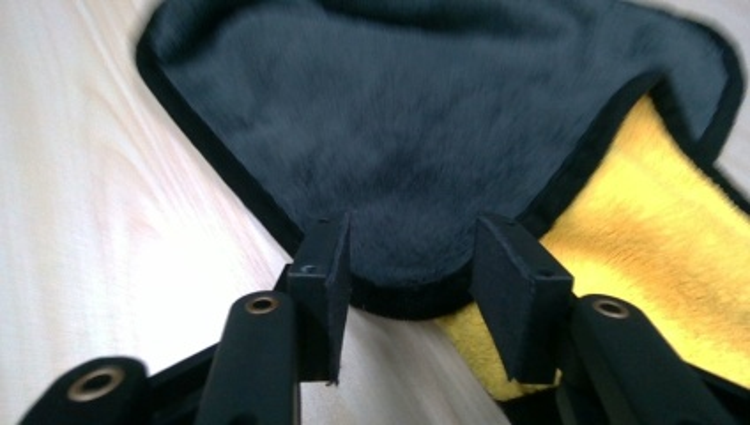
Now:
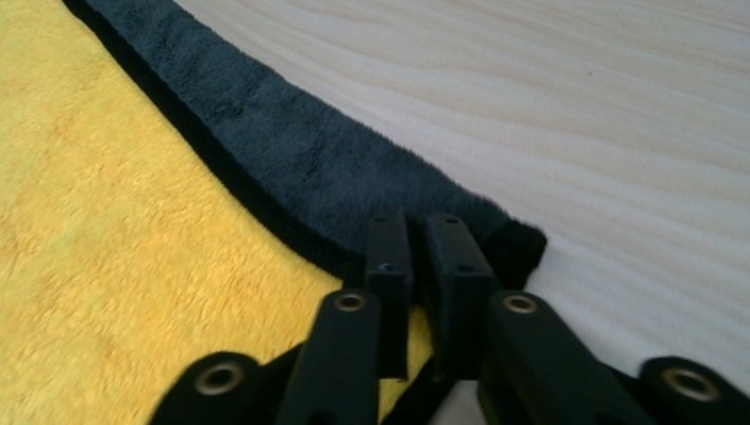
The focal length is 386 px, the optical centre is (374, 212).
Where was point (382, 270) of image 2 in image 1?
on the gripper
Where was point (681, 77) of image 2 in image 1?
out of view
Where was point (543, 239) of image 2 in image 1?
out of view
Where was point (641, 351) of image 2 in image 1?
out of view
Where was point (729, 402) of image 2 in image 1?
on the gripper
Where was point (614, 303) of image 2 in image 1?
out of view
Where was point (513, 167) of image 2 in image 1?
out of view
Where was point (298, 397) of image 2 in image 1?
on the gripper
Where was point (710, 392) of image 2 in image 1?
on the gripper
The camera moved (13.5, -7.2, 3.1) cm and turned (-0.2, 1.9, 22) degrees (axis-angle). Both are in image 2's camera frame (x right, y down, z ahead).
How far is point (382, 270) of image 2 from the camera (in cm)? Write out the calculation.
Match in image 1: it moves with the camera, so can't triangulate
Depth ≈ 7.7 cm
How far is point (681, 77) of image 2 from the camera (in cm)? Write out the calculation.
Match in image 1: out of view, so can't triangulate
Depth ≈ 14.5 cm
